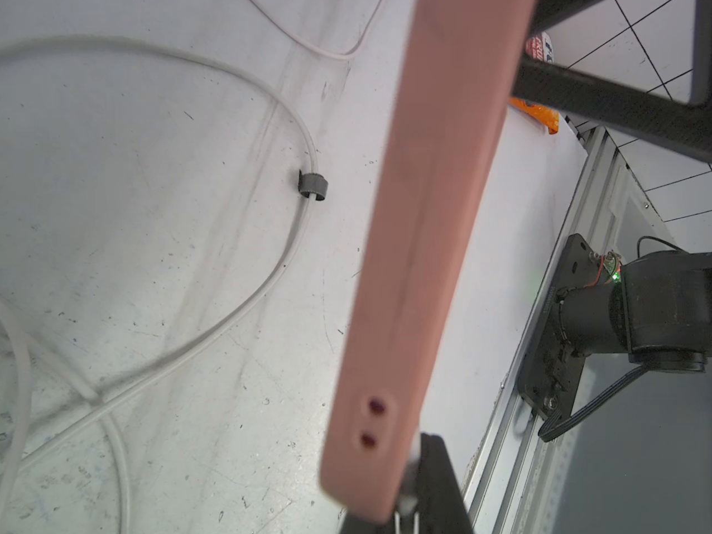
Q1. Is the spot at pixel (173, 126) less than 31 centimeters away from where the picture was taken? Reply YES or NO.
A1. YES

Q2. Estimate the true distance between the spot at pixel (173, 126) and the spot at pixel (142, 186). I need it in centimetres. Tell me briefly.
A2. Best guess: 4.0 centimeters.

Q3. Estimate the camera's range to the spot at pixel (46, 470). I need it in centimetres. Answer in a sentence.
A3. That's 19.1 centimeters.

Q4. Find the distance between the spot at pixel (46, 470) and the spot at pixel (197, 12). I need it in centimetres. Tell me briefly.
A4. Just about 25.3 centimeters.

Q5. Is the gap between the camera and the spot at pixel (197, 12) smaller than 20 centimeters? Reply YES or NO.
A5. NO

Q6. What's the depth of the spot at pixel (142, 186) in this frame? I need it in centimetres. Tell me briefly.
A6. Roughly 22.3 centimeters.

